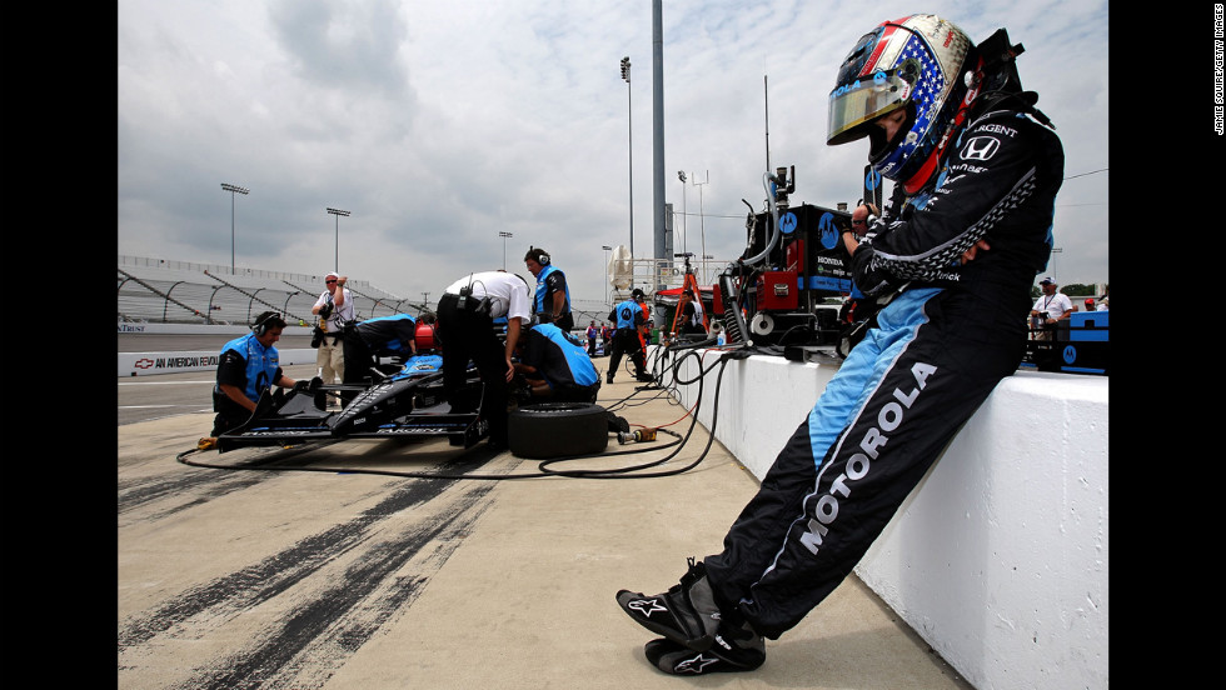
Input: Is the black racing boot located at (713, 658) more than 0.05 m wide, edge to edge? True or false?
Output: True.
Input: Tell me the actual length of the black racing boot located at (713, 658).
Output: 0.28 m.
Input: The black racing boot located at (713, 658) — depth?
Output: 1.55 m.
